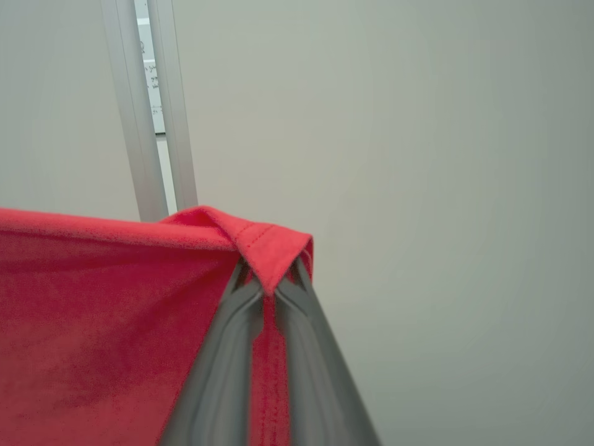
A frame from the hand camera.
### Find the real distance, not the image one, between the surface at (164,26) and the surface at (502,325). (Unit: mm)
699 mm

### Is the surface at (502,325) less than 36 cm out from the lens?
no

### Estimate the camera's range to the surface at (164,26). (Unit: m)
0.361 m

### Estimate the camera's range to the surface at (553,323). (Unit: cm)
57.9 cm

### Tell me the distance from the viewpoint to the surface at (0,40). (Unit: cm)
32.2 cm

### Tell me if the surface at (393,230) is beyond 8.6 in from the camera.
yes

